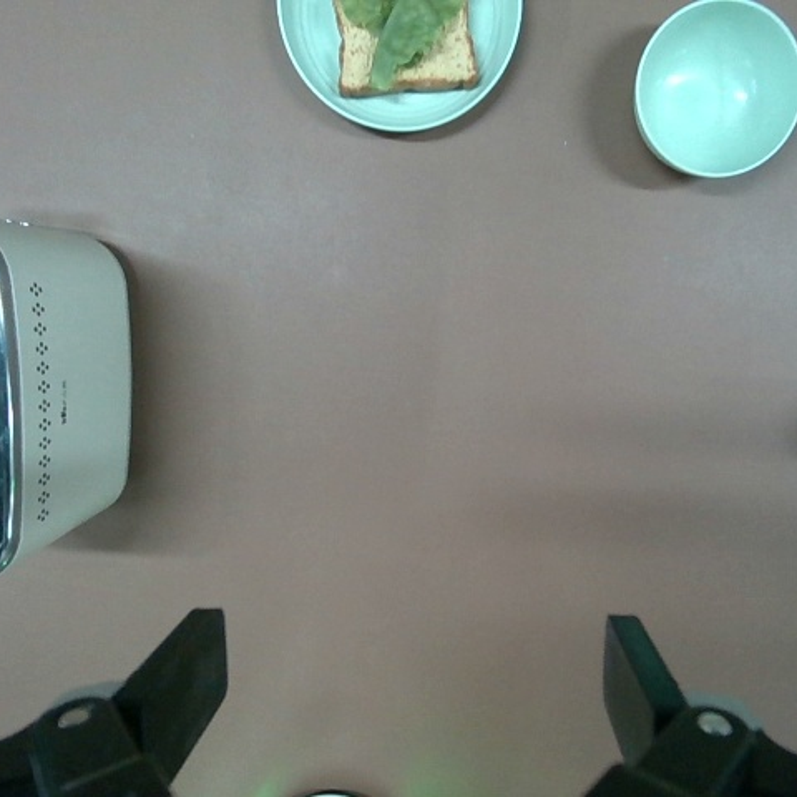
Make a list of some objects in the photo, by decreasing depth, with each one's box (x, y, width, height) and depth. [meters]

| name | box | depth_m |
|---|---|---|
| light blue plate | [277, 0, 246, 133] | 0.532 |
| bread slice | [334, 0, 146, 96] | 0.528 |

